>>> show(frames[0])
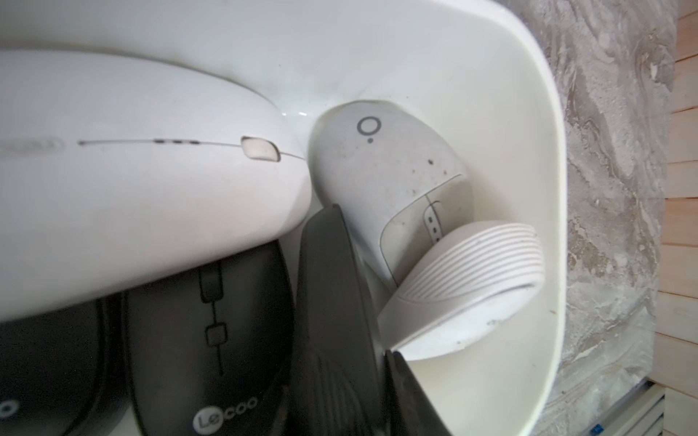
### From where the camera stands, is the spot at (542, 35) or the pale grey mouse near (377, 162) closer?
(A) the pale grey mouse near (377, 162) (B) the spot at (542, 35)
(A) the pale grey mouse near (377, 162)

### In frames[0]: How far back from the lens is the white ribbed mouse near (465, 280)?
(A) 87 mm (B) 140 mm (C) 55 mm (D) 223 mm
(A) 87 mm

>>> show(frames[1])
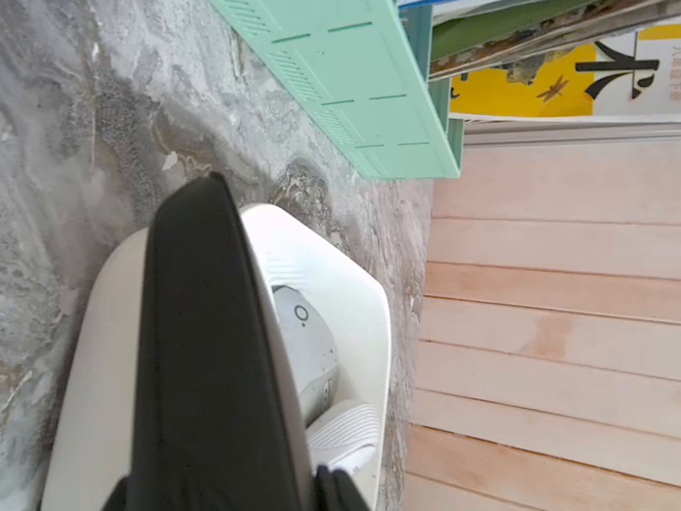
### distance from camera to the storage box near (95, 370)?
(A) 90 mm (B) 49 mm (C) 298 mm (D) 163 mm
(D) 163 mm

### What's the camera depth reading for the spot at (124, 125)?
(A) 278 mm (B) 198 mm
(B) 198 mm

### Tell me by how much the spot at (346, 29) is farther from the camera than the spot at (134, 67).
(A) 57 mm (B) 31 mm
(A) 57 mm

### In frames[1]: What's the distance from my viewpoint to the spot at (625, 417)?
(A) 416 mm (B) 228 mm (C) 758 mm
(C) 758 mm

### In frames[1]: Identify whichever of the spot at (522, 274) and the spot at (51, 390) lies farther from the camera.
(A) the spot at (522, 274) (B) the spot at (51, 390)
(A) the spot at (522, 274)

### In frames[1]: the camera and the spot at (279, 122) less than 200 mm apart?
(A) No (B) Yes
(A) No

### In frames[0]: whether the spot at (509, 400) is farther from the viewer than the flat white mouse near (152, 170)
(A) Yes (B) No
(A) Yes

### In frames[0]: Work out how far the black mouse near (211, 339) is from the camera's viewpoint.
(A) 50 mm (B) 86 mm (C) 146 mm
(B) 86 mm

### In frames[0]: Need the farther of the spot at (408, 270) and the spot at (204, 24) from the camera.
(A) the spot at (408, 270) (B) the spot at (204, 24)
(A) the spot at (408, 270)

